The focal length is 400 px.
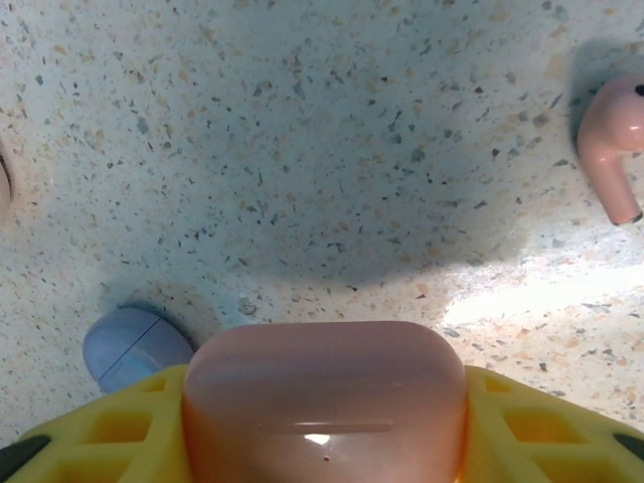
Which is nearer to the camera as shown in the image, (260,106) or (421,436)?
(421,436)

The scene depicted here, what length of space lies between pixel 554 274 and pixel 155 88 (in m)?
0.126

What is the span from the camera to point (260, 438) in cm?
6.5

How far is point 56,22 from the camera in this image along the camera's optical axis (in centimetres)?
11.6

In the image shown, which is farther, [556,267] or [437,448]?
[556,267]

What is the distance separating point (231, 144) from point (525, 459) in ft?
0.339

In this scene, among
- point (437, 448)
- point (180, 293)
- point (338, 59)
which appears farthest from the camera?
point (180, 293)

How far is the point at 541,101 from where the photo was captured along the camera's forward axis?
89mm

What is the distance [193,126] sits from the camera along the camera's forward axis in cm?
11.9

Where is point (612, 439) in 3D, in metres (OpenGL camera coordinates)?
(0.045, -0.030, -0.061)

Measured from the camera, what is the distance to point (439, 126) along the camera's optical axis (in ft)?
0.322

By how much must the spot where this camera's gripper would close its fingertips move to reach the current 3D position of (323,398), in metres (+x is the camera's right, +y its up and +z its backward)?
(-0.001, 0.009, 0.029)

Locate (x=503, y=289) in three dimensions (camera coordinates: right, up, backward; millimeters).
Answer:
(52, -13, -113)

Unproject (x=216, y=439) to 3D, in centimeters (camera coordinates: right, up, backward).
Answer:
(-1.7, -3.1, -6.2)

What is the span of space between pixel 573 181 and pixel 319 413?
81 mm

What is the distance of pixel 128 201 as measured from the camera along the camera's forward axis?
140 millimetres

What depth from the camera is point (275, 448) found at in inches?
2.56

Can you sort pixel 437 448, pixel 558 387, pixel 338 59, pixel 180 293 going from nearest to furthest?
pixel 437 448, pixel 338 59, pixel 558 387, pixel 180 293

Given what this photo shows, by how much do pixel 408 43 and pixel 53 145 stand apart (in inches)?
4.94

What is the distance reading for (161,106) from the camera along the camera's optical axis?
11.9 centimetres

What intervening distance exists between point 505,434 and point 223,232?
0.333 ft

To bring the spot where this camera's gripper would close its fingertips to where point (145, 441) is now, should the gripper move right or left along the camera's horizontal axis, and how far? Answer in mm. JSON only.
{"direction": "left", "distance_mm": 30}

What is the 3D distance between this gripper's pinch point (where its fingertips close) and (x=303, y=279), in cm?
4.7

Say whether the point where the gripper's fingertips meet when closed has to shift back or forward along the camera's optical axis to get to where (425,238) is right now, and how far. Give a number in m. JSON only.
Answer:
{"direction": "forward", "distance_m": 0.020}

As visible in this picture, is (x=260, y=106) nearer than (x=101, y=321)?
Yes

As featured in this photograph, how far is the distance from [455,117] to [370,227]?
0.125 ft

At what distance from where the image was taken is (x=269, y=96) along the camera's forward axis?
0.107m
